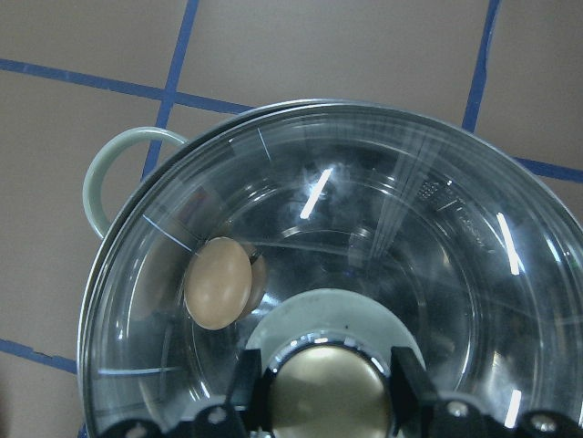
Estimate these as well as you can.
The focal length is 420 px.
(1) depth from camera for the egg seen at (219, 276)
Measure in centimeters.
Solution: 26.4
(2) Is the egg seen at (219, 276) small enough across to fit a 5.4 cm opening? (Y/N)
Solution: Y.
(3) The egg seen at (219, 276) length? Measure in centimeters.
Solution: 5.8
